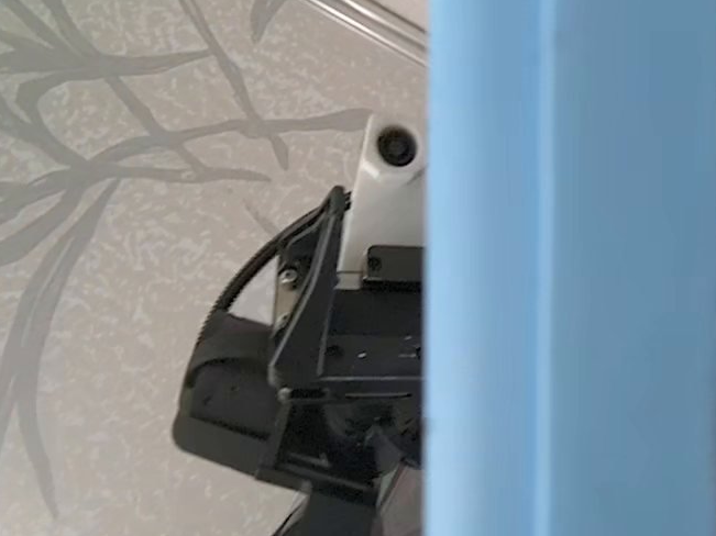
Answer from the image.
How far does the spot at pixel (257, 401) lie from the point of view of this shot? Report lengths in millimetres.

424 mm

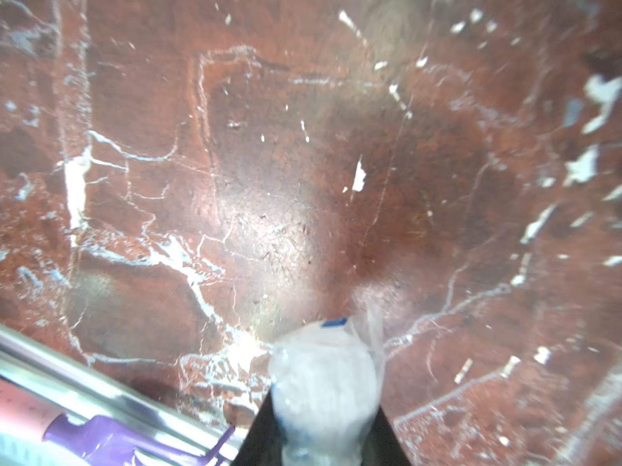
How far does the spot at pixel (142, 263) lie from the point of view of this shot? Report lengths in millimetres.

144 mm

